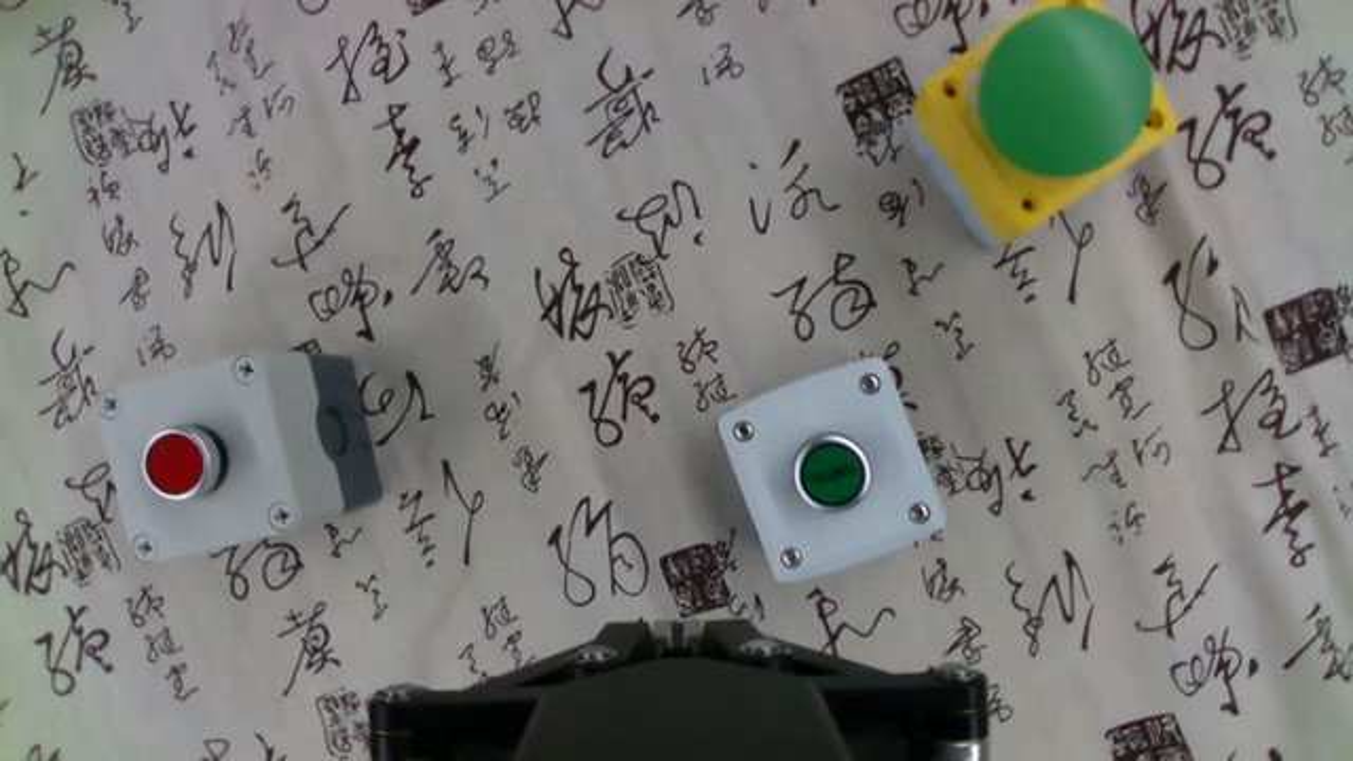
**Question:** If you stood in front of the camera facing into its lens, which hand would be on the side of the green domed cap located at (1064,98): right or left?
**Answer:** Left

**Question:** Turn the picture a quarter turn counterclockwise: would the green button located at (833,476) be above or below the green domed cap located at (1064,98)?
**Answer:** Below

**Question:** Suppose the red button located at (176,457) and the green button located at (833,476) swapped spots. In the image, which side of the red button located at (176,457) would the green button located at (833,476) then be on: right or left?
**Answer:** Left

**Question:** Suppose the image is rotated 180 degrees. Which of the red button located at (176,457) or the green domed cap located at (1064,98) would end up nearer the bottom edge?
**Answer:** The green domed cap

